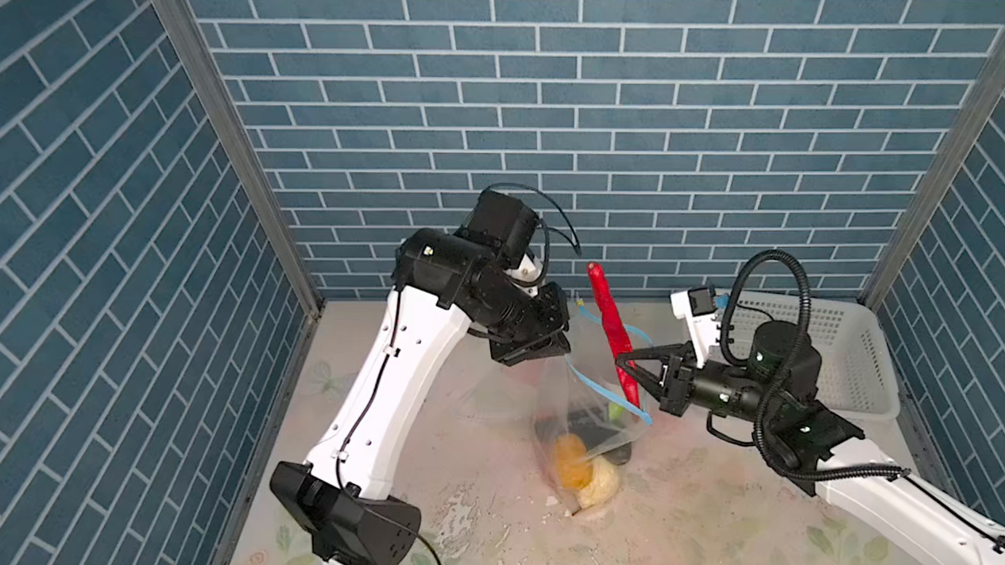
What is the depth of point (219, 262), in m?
0.947
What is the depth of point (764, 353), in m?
0.595
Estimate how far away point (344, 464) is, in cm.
47.7
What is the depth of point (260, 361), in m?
1.080
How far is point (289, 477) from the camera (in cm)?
47.9
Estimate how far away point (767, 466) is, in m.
0.600
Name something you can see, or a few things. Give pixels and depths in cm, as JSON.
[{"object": "cream toy bun", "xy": [603, 482], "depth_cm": 90.2}, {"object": "yellow toy fruit", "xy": [571, 465], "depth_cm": 86.2}]
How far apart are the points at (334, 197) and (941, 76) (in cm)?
103.3
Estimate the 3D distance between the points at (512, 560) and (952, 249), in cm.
91.2
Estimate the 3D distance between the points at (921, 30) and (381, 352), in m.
0.897
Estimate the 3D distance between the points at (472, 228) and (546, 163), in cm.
48.3
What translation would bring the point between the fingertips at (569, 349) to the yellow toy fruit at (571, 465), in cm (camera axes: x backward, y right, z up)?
-10.7, 0.3, -17.0
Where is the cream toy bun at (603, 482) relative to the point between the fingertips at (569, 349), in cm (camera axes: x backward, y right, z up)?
-14.7, 5.2, -20.5
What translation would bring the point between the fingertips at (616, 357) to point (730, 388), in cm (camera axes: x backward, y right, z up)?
6.6, 12.4, -3.5
